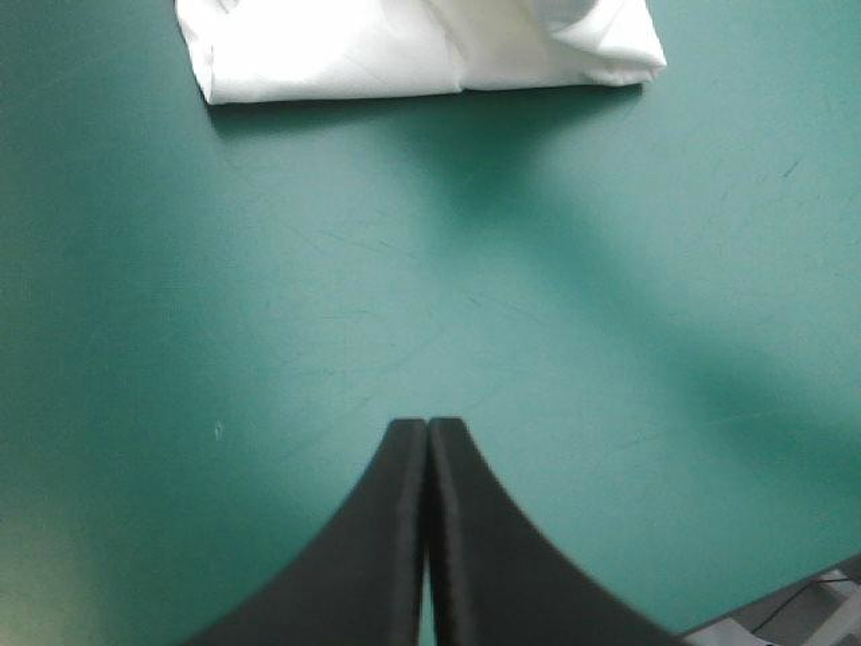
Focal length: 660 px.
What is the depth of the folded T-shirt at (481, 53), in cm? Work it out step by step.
True size ≈ 29.1 cm
Edges: (189, 53), (663, 53)
Size in pixels = 663 − 189 = 474 px
Depth = focal length × true size ÷ size in pixels = 660 × 29.1 ÷ 474 = 40.5 cm
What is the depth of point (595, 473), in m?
0.354
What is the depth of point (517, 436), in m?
0.353
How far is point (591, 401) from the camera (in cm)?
36.5
